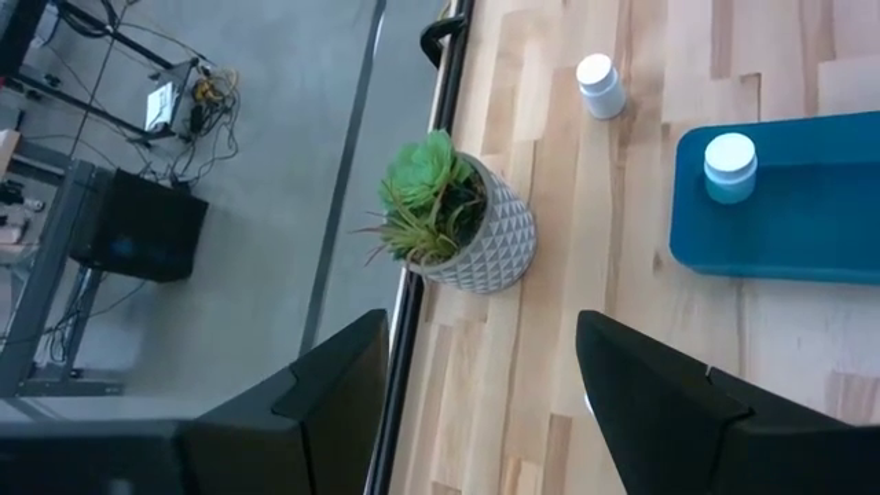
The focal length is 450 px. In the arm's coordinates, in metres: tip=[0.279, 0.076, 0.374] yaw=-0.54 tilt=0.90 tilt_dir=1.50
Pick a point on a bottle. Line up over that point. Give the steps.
Bottle: at (600, 84)
Spot straight below the gripper: (661, 418)
Offset right in the picture ≈ 0.011 m, ignoring height (the point only appears left of the landing spot because of the viewpoint)
Offset up in the picture ≈ 0.322 m
Picture right, in the arm's axes = (cos(yaw), sin(yaw)) = (cos(-0.54), sin(-0.54)) = (0.858, -0.514)
Picture up, in the arm's axes = (-sin(yaw), cos(yaw)) = (0.514, 0.858)
Move = offset right * picture right + offset up * picture up = 0.011 * (0.858, -0.514) + 0.322 * (0.514, 0.858) = (0.175, 0.271) m
New position = tip + move = (0.279, 0.076) + (0.175, 0.271) = (0.454, 0.347) m
Length of the move = sqrt(0.175^2 + 0.271^2) = 0.323 m
Lined up before the move (within 0.02 m)? 0.323 >= 0.02, so no
